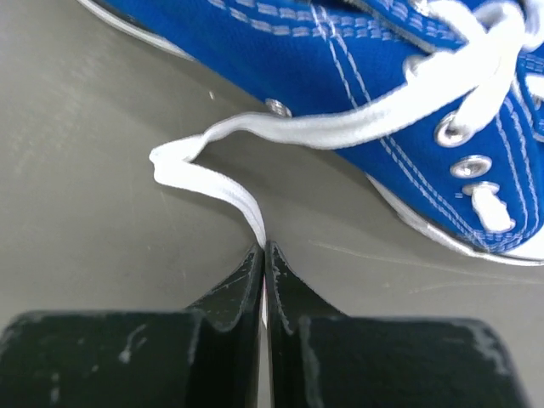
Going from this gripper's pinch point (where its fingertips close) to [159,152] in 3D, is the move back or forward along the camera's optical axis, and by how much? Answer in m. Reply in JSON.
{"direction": "back", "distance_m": 0.023}

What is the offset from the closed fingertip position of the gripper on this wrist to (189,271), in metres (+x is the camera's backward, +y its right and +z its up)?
(0.002, -0.033, -0.009)

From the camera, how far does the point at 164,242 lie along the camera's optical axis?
140 millimetres

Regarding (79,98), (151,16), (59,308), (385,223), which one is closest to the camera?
(151,16)

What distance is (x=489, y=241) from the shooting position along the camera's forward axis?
134 mm

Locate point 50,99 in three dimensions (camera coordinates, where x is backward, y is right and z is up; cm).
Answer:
(-11.2, -7.6, 3.6)

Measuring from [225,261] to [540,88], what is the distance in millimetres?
136

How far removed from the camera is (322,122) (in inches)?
3.14

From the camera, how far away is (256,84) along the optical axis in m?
0.079

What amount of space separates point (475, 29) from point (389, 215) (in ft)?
0.336

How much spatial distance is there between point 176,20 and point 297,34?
26mm

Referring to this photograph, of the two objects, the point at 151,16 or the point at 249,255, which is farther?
the point at 249,255

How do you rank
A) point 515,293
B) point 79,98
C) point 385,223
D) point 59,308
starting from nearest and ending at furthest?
point 79,98 < point 59,308 < point 385,223 < point 515,293

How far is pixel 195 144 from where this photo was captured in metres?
0.126

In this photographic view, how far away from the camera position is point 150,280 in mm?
144

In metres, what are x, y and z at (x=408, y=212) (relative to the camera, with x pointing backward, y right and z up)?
(-0.139, 0.057, -0.003)

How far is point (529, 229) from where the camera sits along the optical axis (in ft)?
0.402

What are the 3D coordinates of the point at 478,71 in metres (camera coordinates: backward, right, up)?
(-0.069, 0.044, 0.028)

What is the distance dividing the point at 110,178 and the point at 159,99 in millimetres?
35

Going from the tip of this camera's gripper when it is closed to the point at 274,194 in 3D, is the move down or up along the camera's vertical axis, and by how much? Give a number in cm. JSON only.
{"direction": "up", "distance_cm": 2.6}

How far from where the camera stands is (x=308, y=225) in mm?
155

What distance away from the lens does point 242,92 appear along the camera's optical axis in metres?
0.127

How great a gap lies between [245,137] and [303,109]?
0.182 ft

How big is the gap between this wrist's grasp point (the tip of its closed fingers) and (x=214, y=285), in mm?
28

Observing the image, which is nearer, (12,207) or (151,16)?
(151,16)

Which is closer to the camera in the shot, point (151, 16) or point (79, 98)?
point (151, 16)
